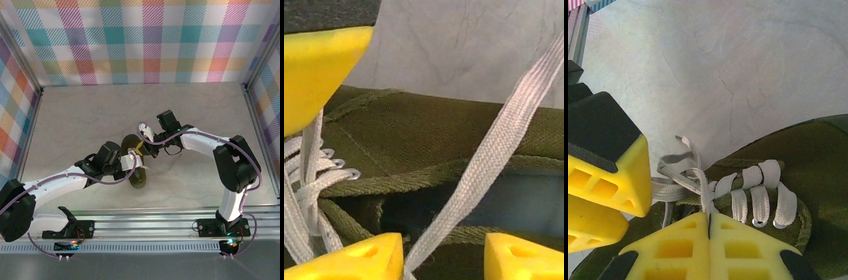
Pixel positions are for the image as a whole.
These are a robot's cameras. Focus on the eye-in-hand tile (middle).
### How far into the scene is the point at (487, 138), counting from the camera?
roughly 0.120 metres

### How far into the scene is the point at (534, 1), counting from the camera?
roughly 0.183 metres

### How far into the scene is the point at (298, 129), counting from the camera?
roughly 0.097 metres

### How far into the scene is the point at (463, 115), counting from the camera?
roughly 0.136 metres

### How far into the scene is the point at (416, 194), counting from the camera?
roughly 0.127 metres

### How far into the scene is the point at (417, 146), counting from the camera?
roughly 0.135 metres

